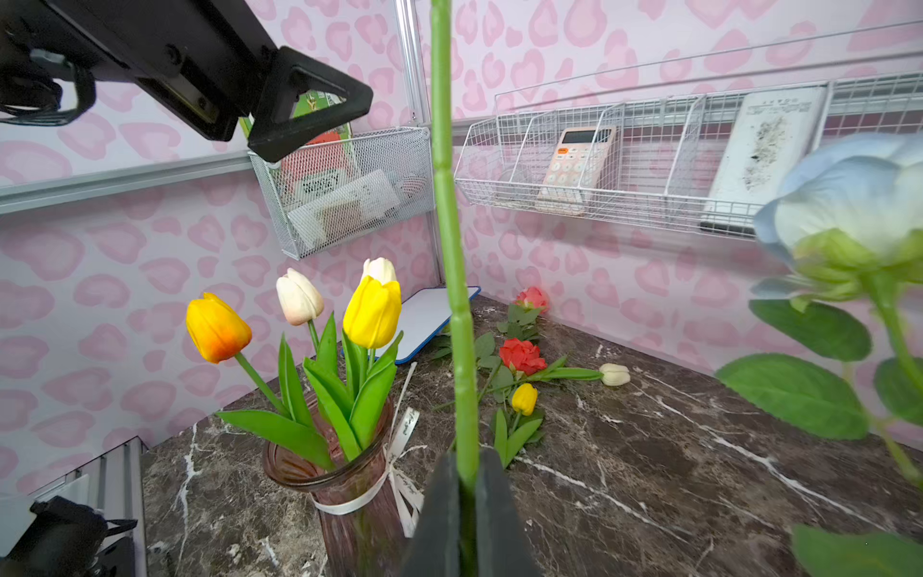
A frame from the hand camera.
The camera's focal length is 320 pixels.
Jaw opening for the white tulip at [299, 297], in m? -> ~0.042 m
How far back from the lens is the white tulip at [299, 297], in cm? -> ~27.5 cm
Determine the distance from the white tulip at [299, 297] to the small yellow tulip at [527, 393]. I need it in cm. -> ~35.9 cm
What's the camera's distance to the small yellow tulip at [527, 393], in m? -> ~0.499 m
